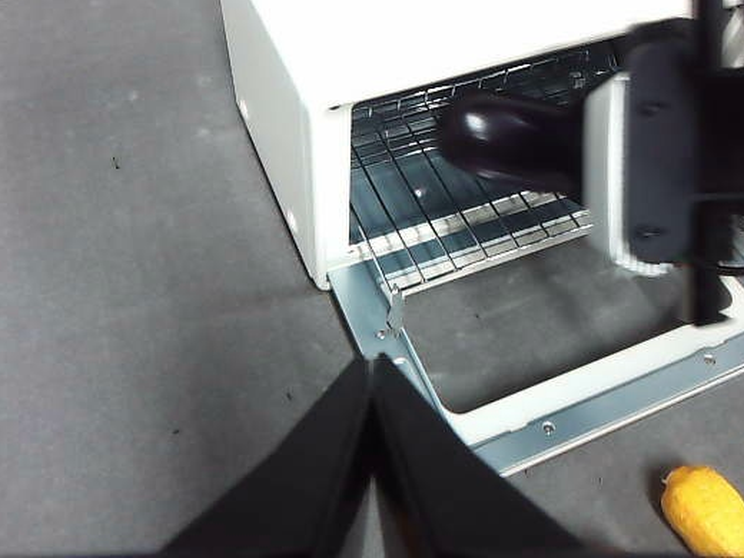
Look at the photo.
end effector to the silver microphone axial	no silver microphone in view
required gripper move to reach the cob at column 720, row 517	19.3 centimeters to the right, 21.4 centimeters down, 17.7 centimeters forward
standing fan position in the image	not in this picture
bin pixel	bin not visible
